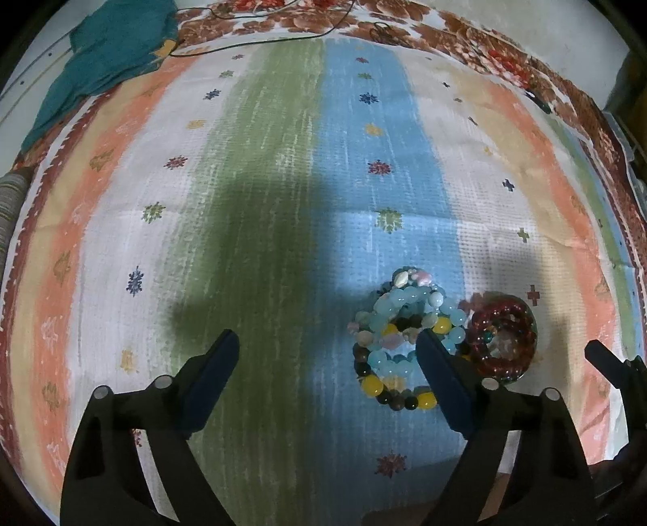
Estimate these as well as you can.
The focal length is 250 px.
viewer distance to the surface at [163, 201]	16.9 cm
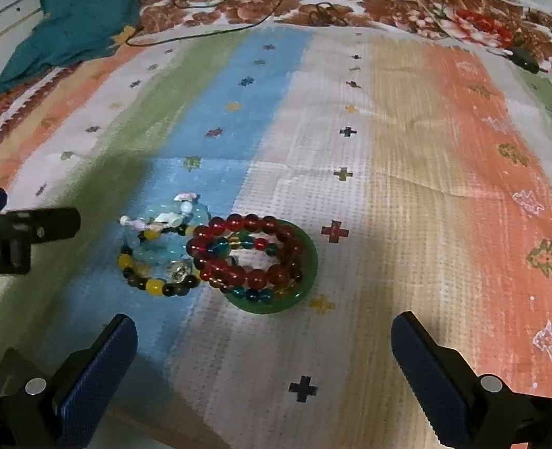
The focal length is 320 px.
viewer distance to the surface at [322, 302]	20.3 cm
